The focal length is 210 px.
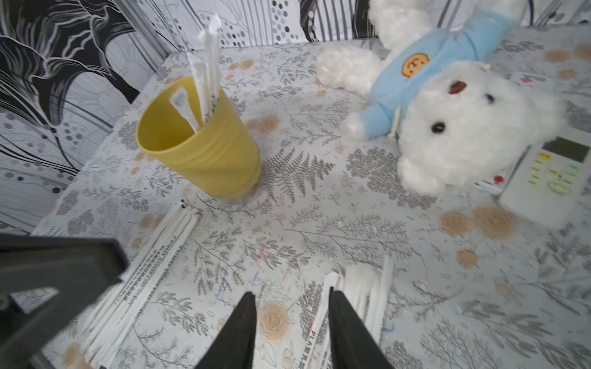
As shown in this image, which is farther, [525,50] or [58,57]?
[58,57]

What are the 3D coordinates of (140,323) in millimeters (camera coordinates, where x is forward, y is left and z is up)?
(308, 227, -194)

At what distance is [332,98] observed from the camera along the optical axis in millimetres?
399

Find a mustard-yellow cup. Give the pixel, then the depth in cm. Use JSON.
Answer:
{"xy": [205, 153], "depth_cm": 23.4}

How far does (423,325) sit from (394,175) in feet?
0.570

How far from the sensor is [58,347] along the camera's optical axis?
0.327m

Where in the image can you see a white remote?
(556, 178)

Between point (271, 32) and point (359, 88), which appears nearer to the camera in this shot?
point (359, 88)

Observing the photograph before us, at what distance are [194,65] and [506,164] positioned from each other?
0.991 ft

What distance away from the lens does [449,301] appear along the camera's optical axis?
0.737 feet

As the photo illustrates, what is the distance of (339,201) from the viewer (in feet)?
1.005

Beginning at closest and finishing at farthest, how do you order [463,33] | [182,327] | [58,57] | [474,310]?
[474,310] < [463,33] < [182,327] < [58,57]

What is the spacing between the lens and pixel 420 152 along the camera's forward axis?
0.787 feet

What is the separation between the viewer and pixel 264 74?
49.2cm

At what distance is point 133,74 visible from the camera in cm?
66.7

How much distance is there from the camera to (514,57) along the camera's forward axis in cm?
33.2

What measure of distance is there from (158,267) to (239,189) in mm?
182

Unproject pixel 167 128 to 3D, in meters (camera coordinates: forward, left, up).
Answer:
(0.286, 0.173, 0.072)

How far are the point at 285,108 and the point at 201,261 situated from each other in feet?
1.000
